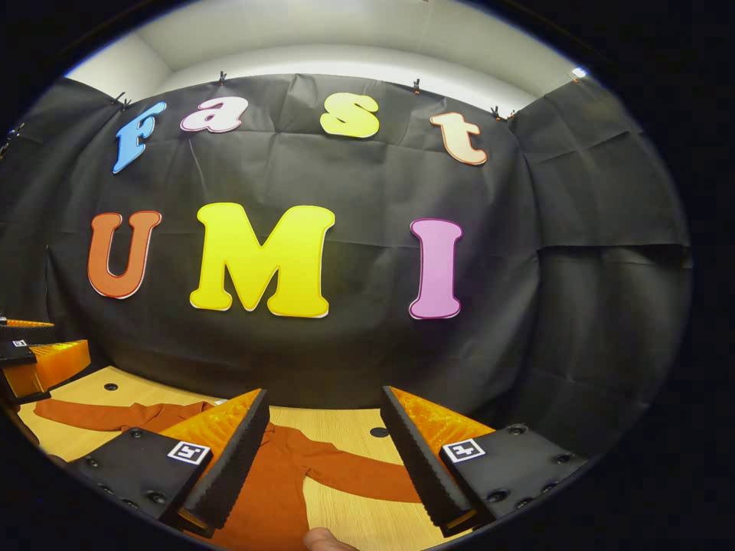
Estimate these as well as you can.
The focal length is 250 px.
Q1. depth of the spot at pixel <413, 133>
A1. 75.6 cm

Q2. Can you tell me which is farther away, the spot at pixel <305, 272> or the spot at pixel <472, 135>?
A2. the spot at pixel <472, 135>

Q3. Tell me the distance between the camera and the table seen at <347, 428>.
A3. 56.1 cm

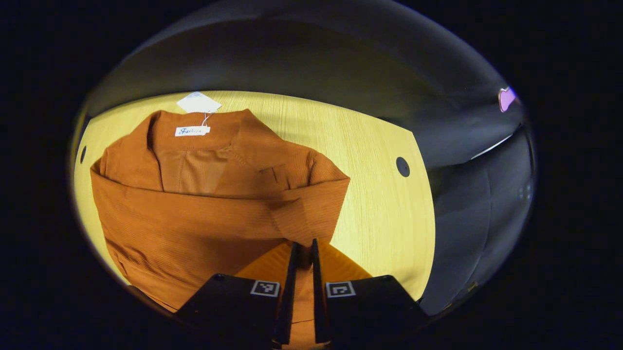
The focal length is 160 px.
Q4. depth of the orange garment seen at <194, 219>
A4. 13.9 cm

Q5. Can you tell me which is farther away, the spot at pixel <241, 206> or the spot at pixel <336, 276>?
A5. the spot at pixel <241, 206>

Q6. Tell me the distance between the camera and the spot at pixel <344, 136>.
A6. 28.7 cm

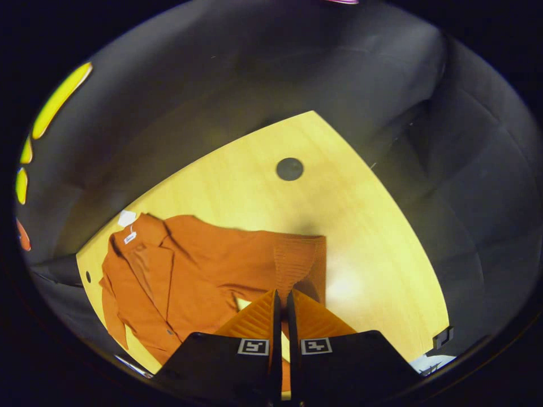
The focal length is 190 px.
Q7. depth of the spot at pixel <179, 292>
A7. 28.0 cm

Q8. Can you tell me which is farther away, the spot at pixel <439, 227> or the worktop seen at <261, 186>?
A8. the spot at pixel <439, 227>

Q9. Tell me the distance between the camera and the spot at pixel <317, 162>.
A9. 34.9 cm

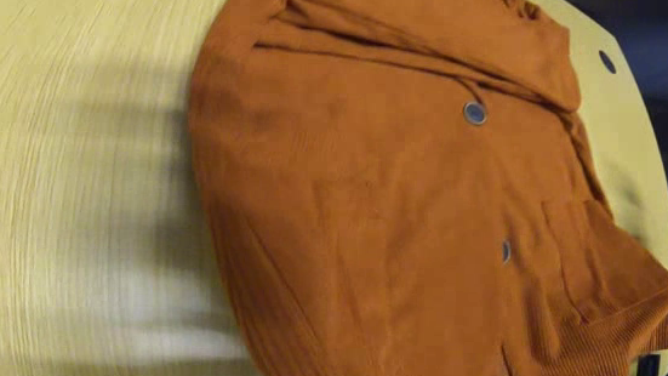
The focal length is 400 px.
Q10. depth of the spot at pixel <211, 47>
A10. 19.4 cm

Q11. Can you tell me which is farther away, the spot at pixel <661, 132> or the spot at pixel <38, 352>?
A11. the spot at pixel <661, 132>

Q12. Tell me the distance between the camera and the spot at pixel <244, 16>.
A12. 20.6 cm

